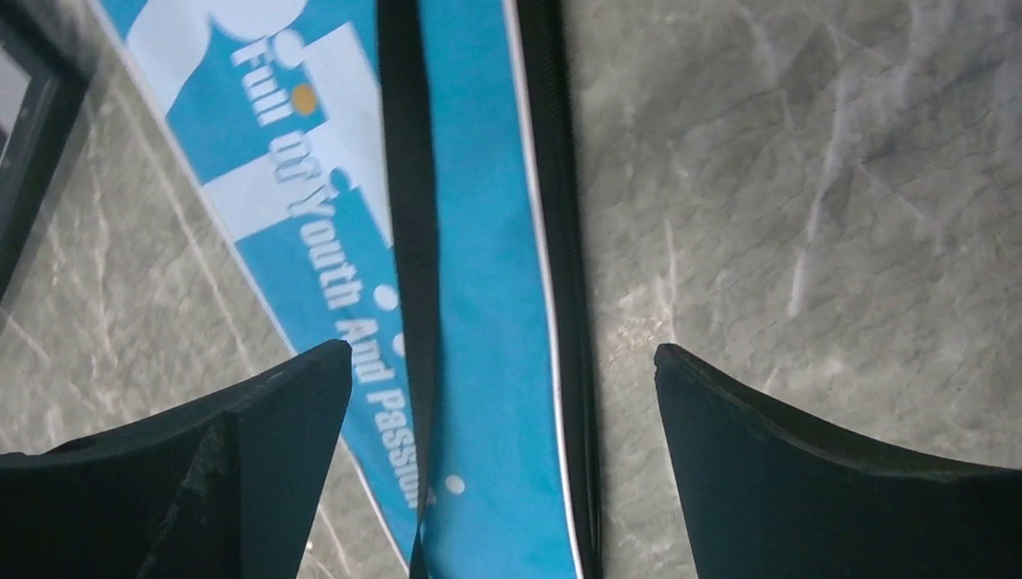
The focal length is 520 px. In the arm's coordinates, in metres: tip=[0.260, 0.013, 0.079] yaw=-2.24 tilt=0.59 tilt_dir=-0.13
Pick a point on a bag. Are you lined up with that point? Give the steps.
Bag: pixel (482, 181)
Going straight down, the gripper lands at: (557, 280)
Offset right in the image ≈ -0.031 m
Offset up in the image ≈ 0.037 m
Image right, in the arm's axes = (cos(yaw), sin(yaw)) = (cos(-2.24), sin(-2.24)) = (-0.620, -0.784)
Image up, in the arm's axes = (-sin(yaw), cos(yaw)) = (0.784, -0.620)
Move = offset right * image right + offset up * image up = -0.031 * (-0.620, -0.784) + 0.037 * (0.784, -0.620) = (0.048, 0.001) m
Goal = tip + move = (0.260, 0.013) + (0.048, 0.001) = (0.308, 0.014) m
Length of the move = sqrt(0.048^2 + 0.001^2) = 0.048 m
Lined up (within 0.02 m)? 0.048 >= 0.02, so no
